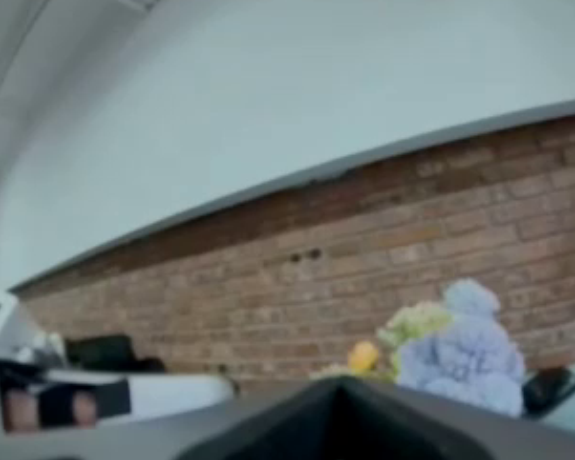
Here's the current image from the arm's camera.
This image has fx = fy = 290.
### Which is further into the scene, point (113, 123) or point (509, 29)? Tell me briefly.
The farther one is point (113, 123).

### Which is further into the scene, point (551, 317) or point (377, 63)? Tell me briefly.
The farther one is point (377, 63).

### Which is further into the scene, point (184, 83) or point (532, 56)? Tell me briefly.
The farther one is point (184, 83).

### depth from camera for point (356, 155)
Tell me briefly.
73.1cm.

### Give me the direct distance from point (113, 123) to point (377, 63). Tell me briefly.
They're about 136.3cm apart.

